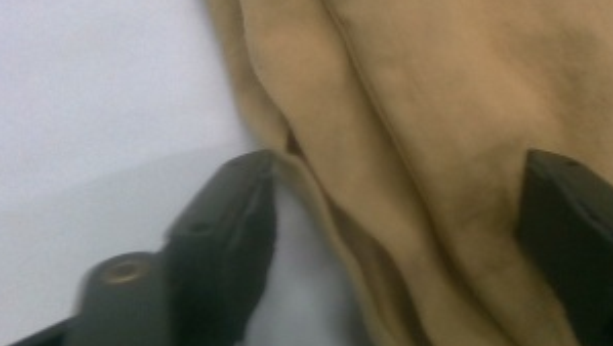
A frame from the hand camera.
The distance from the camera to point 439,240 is 8.5 centimetres.
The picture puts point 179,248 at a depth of 6.6 centimetres.
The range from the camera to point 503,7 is 9.5 centimetres.
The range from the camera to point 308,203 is 9.9 centimetres.
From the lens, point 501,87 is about 8.8 centimetres away.
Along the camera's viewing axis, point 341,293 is 10.6 centimetres out.
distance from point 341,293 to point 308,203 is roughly 2.4 centimetres
